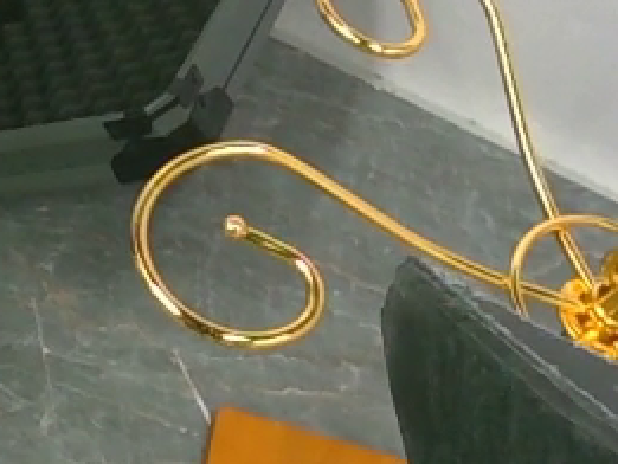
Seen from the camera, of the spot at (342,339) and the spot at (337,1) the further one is the spot at (337,1).
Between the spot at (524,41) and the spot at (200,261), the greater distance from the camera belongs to the spot at (524,41).
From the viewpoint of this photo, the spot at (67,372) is 0.571 m away.
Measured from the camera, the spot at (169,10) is 0.584 m away.
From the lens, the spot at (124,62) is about 0.556 m away.
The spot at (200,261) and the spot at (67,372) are 0.117 m apart.
